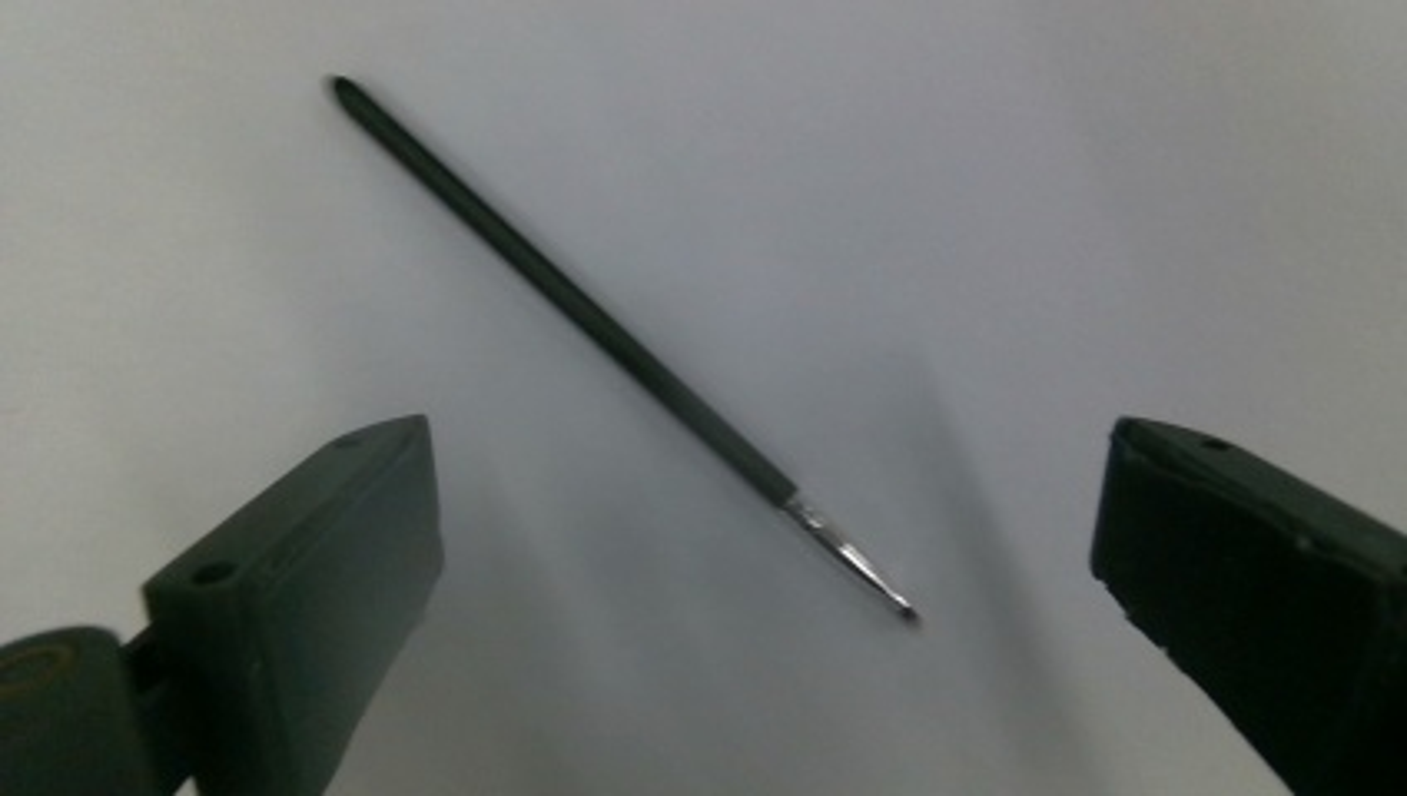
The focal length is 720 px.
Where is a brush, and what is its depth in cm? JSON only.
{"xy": [582, 306], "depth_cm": 13.6}
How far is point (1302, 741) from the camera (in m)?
0.067
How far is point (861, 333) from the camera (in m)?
0.139
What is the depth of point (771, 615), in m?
0.144
